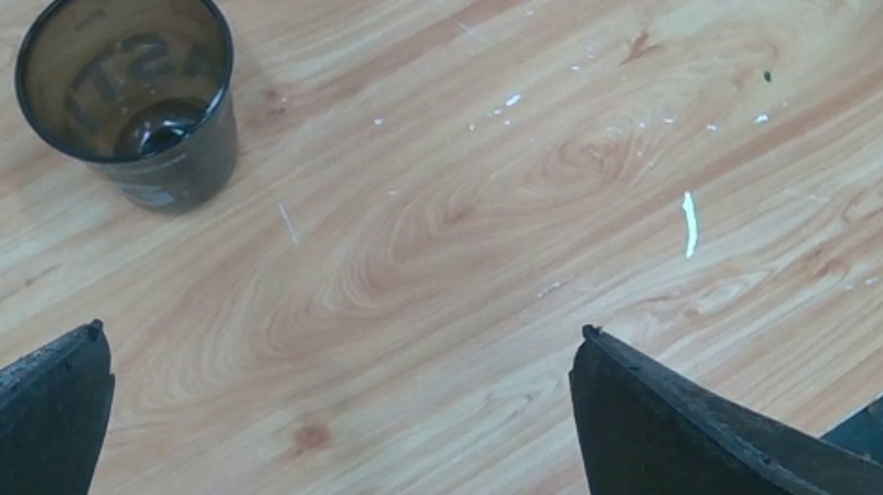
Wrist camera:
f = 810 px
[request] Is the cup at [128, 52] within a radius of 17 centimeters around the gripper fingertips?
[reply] No
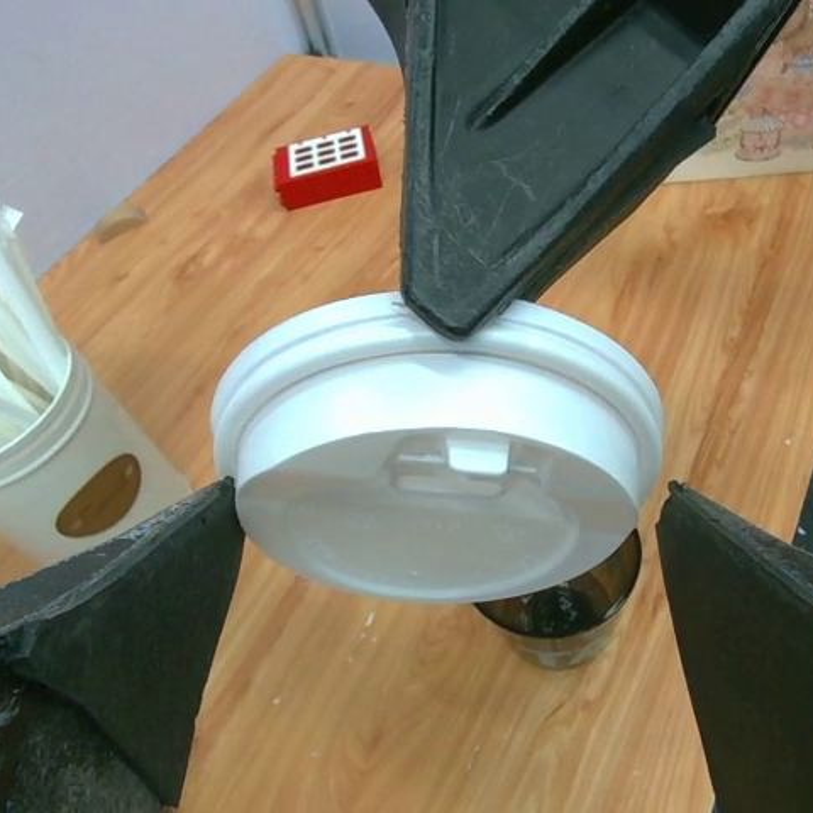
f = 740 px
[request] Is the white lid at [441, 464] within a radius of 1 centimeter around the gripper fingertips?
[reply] No
